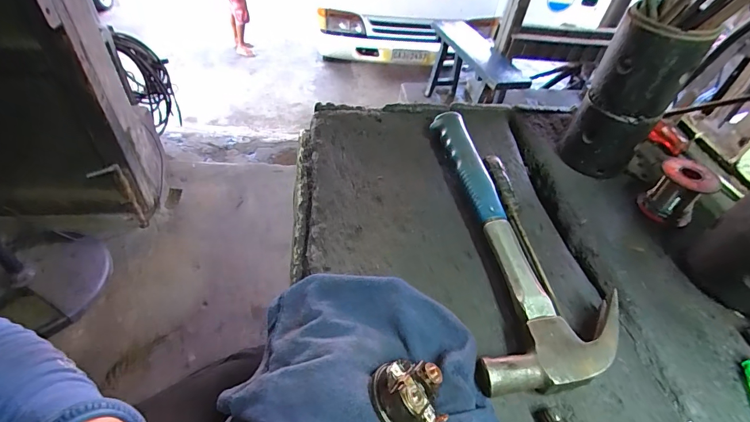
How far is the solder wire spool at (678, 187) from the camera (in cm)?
41.4
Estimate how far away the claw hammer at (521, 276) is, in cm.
38.8
